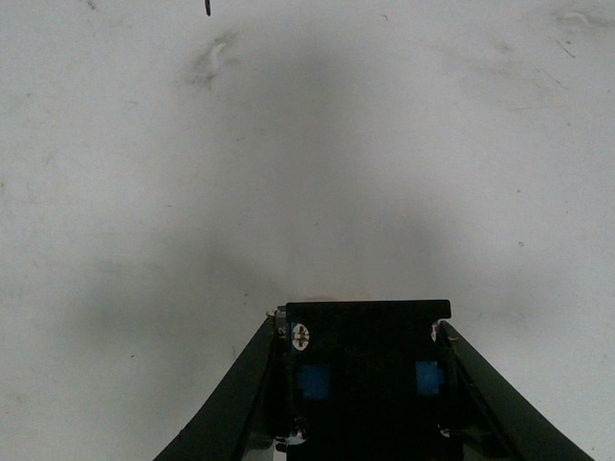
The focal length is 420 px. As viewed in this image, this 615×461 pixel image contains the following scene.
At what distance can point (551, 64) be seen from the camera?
0.628 ft

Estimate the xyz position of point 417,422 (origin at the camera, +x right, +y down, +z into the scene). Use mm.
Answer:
(21, 37, 79)

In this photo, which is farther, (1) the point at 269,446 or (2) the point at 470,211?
(2) the point at 470,211

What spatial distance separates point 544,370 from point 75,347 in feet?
0.567

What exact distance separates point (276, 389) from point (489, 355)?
0.350 ft

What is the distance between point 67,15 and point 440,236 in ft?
0.622

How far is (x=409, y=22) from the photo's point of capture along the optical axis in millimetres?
194

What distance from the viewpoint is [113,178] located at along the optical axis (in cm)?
16.8

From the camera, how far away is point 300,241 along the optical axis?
0.164m

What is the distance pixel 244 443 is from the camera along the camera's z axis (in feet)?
0.205

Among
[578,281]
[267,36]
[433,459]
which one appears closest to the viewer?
[433,459]

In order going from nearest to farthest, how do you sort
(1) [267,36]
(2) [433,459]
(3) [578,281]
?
(2) [433,459] → (3) [578,281] → (1) [267,36]

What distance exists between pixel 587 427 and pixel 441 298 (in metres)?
0.070

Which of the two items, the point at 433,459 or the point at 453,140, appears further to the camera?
the point at 453,140

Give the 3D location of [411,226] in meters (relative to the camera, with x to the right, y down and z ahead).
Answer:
(0.042, -0.001, 0.167)

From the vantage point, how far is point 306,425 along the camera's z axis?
79 mm

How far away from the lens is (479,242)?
0.547 feet

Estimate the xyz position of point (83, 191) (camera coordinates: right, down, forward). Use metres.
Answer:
(-0.089, -0.016, 0.166)

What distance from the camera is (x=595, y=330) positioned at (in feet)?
0.523

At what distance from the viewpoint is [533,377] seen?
154 millimetres

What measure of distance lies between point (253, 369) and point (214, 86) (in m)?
0.138

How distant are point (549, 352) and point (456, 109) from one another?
0.351 feet
